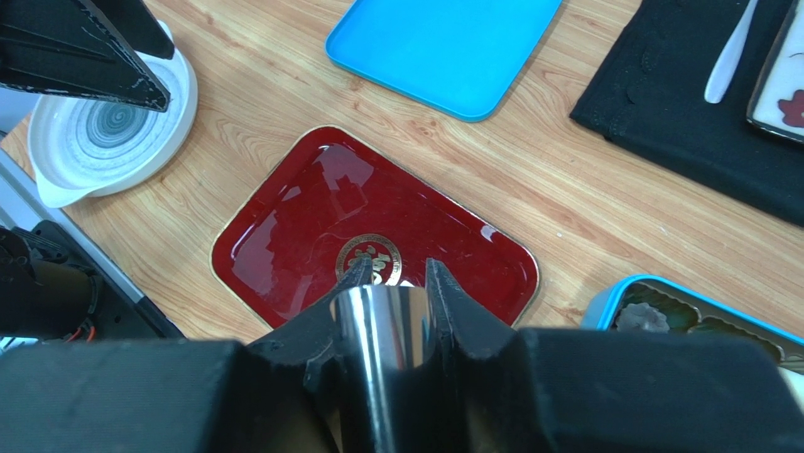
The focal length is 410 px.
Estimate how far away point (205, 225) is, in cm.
37.7
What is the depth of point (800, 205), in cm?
27.9
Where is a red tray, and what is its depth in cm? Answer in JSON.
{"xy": [339, 206], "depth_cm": 35.4}
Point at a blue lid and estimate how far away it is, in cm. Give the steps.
Location: (442, 49)
Endpoints: (332, 60), (526, 60)
Apparent span = 526 - 332 = 194 px
True span: about 18.2 cm
Depth = focal length * true span / apparent span = 410 * 18.2 / 194 = 38.5 cm
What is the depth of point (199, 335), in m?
0.344
